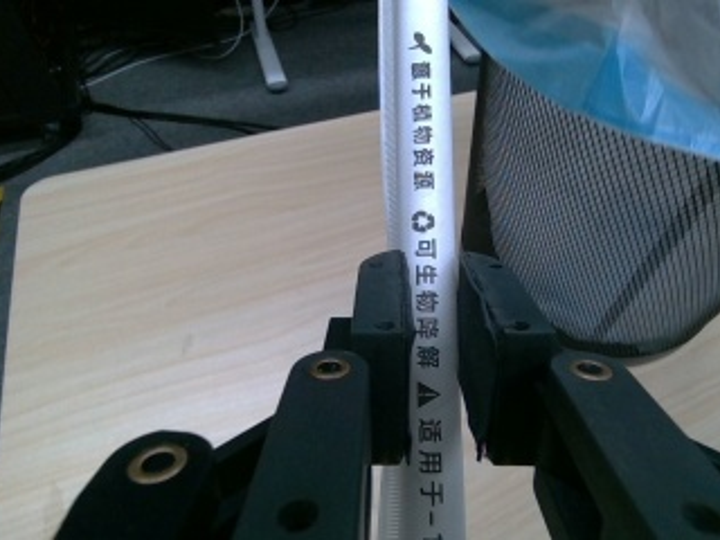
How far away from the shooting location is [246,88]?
1.712m

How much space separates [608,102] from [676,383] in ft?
0.785

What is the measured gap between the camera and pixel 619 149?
0.649 feet

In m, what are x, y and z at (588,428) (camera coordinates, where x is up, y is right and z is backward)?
(-0.020, 0.028, -0.058)

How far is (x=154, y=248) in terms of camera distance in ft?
1.277

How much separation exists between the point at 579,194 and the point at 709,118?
0.270 ft

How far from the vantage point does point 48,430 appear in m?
0.298

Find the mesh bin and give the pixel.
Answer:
[631,226]

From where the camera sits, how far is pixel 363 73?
178.1 centimetres

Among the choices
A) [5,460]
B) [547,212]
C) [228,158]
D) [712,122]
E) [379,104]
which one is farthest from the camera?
[379,104]

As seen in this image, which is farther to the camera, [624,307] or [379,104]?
[379,104]

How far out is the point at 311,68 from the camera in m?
1.802

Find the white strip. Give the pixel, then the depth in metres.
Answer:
[424,158], 0.107 metres

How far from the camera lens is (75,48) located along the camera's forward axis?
1756 mm

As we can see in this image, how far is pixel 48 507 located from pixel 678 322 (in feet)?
1.218

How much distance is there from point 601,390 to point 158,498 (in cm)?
5.7

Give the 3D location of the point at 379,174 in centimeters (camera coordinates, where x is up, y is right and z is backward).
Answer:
(8.7, 1.8, -44.6)

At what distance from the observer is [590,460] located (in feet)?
0.187

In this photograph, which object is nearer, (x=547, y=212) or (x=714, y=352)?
(x=547, y=212)
